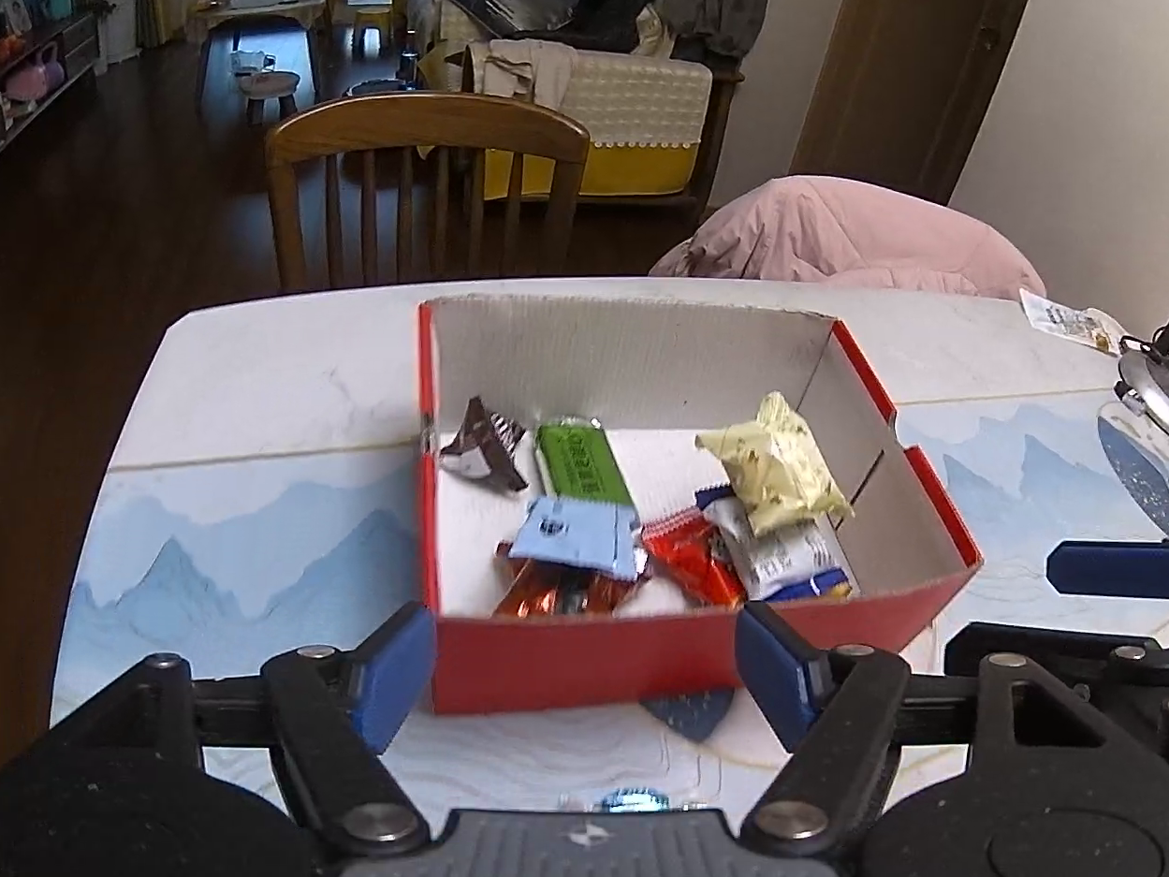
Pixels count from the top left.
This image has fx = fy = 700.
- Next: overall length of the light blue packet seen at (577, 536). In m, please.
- Around 0.058 meters, longest side.
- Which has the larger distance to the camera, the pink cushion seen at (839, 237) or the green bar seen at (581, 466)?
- The pink cushion, by depth.
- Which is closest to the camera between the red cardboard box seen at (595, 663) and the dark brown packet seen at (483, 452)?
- The red cardboard box is nearer the lens.
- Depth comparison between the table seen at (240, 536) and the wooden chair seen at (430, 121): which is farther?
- My answer is the wooden chair.
